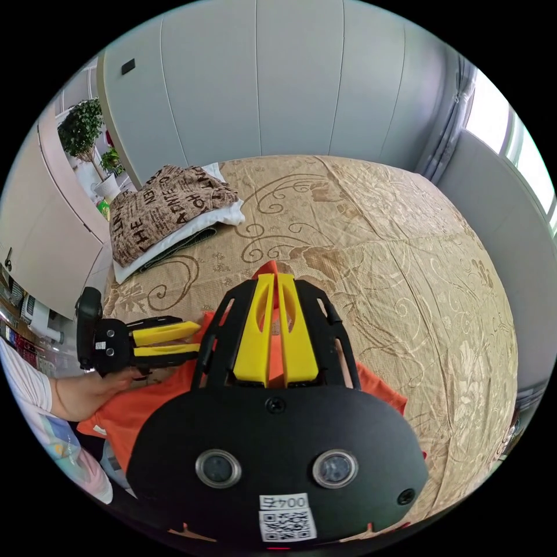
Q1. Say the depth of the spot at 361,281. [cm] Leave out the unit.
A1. 36.4

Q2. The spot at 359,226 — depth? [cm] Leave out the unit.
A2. 45.0

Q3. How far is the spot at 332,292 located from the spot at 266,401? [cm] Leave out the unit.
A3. 33.3

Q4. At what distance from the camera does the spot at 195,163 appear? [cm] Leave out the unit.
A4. 106.8

